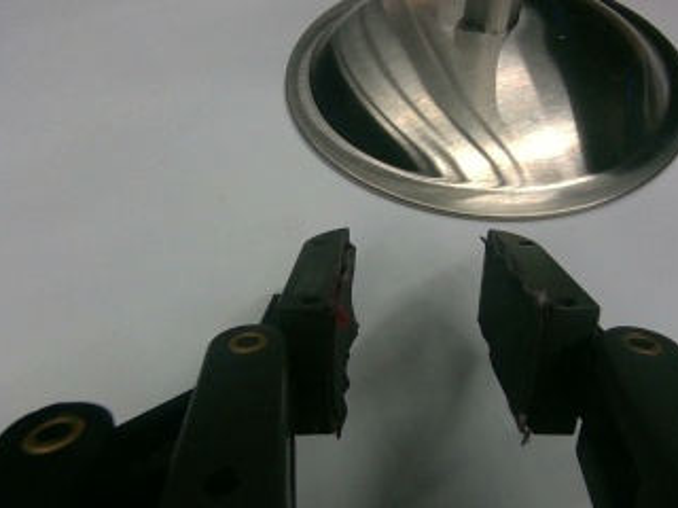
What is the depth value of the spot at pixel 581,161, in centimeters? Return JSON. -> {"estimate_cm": 13.7}
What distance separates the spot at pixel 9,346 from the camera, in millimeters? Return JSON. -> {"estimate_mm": 127}
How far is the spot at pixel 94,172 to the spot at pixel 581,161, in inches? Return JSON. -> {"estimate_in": 6.3}
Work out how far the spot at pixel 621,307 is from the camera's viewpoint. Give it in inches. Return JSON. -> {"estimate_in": 4.4}
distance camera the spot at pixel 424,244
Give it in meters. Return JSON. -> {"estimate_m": 0.130}
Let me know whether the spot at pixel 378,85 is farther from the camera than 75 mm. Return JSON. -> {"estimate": true}
